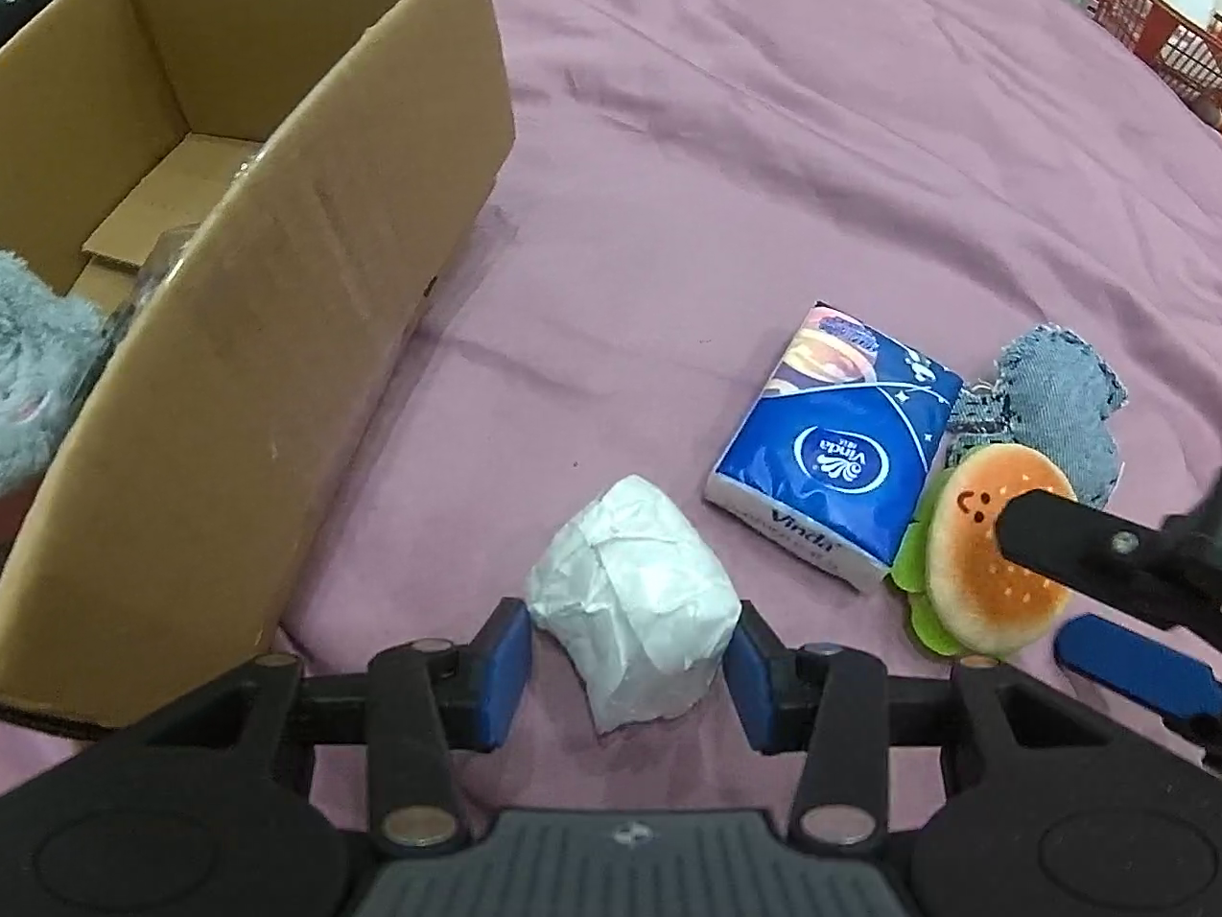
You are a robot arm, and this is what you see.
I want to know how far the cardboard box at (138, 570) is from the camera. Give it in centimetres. 9.5 centimetres
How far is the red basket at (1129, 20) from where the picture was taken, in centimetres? 39.2 centimetres
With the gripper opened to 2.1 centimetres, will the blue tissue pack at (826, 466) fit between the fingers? no
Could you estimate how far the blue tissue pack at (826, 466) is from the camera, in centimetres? 16.9 centimetres
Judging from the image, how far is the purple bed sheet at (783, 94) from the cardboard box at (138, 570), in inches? 10.9 inches
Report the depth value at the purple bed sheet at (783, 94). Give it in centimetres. 26.4 centimetres
